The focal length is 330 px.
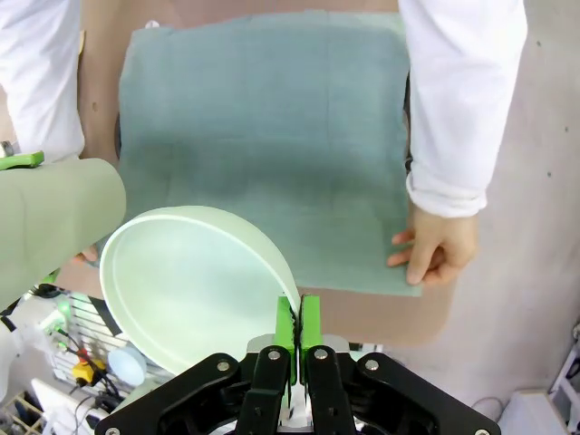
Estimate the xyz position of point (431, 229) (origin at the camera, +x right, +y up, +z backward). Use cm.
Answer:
(14.4, -0.7, -32.0)

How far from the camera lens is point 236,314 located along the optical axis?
0.594 ft

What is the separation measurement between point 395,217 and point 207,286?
0.31 meters

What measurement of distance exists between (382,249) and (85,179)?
0.35 m

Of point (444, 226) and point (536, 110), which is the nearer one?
point (444, 226)

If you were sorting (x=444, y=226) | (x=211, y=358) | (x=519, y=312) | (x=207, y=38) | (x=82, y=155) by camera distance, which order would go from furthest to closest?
1. (x=519, y=312)
2. (x=82, y=155)
3. (x=207, y=38)
4. (x=444, y=226)
5. (x=211, y=358)

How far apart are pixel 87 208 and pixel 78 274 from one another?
466 mm

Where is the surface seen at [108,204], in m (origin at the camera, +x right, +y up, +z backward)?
(-0.139, 0.014, -0.224)

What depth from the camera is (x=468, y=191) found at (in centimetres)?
28.0

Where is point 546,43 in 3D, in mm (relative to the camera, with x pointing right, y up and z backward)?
(1143, 805, -999)

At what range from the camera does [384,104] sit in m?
0.39

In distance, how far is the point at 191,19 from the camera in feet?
1.33

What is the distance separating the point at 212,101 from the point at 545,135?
1.42m

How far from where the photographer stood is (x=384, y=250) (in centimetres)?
42.6

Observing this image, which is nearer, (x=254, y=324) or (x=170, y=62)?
(x=254, y=324)

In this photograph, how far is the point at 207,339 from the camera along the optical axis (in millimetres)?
187

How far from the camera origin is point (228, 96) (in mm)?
420

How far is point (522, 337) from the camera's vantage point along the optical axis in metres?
1.35

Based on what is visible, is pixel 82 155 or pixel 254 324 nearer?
pixel 254 324

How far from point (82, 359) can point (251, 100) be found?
0.85 metres

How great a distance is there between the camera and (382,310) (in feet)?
1.54

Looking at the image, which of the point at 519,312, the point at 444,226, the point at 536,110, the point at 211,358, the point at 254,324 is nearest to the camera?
the point at 211,358

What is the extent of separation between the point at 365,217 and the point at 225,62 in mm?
284
